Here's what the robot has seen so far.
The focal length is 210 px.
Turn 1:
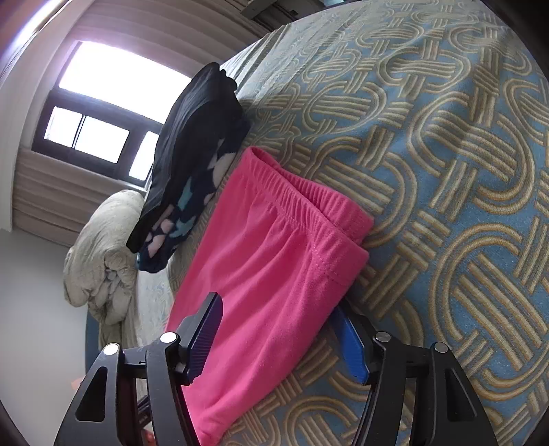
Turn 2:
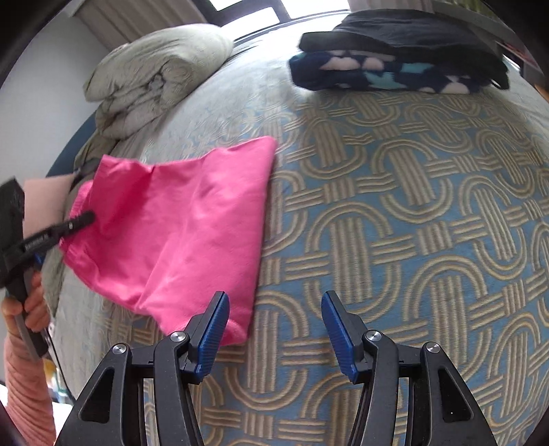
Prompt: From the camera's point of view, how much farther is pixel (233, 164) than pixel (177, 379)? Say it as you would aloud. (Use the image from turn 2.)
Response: Fifteen centimetres

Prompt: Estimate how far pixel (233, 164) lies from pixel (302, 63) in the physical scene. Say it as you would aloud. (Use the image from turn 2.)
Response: Fourteen centimetres

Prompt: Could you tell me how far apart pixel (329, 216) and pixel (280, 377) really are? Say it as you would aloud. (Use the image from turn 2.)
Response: Twelve centimetres

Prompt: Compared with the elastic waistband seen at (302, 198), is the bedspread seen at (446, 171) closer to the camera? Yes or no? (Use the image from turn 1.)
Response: Yes

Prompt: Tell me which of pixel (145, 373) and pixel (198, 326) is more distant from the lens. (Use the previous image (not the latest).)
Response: Pixel (198, 326)

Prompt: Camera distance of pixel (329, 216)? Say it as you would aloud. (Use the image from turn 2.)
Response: Sixteen centimetres

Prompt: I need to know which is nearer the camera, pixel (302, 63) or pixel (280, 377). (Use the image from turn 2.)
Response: Pixel (280, 377)

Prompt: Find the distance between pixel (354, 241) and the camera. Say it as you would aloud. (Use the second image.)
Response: Fourteen centimetres

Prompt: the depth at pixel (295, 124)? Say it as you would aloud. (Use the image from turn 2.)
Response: Twenty-three centimetres

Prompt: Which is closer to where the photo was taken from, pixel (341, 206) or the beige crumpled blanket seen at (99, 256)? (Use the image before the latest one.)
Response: Pixel (341, 206)

